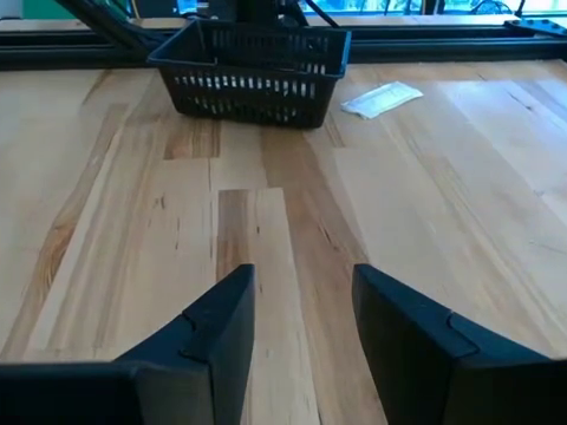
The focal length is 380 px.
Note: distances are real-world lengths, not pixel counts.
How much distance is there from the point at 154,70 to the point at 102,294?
0.985 feet

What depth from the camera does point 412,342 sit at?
0.07 metres

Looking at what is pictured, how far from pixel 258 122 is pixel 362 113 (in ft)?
0.32

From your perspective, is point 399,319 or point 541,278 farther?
point 541,278

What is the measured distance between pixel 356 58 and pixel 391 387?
16.76 inches

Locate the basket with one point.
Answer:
(251, 69)

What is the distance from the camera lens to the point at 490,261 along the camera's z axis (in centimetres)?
22.3

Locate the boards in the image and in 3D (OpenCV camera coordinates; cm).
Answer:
(383, 99), at (9.7, -11.0, 37.4)

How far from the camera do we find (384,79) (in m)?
0.41

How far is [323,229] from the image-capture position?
9.39 inches

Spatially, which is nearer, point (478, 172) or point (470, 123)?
point (478, 172)

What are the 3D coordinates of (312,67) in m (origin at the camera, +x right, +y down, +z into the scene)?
(0.029, -0.146, 0.386)

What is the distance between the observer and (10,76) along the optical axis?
39.7cm

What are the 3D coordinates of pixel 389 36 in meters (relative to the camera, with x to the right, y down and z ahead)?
(0.133, -0.224, 0.484)

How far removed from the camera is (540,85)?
40.7cm

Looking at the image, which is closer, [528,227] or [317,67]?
[528,227]

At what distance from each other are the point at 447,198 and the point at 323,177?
8.6 cm

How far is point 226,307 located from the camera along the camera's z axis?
7.6 cm

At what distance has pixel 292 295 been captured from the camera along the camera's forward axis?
20.1cm
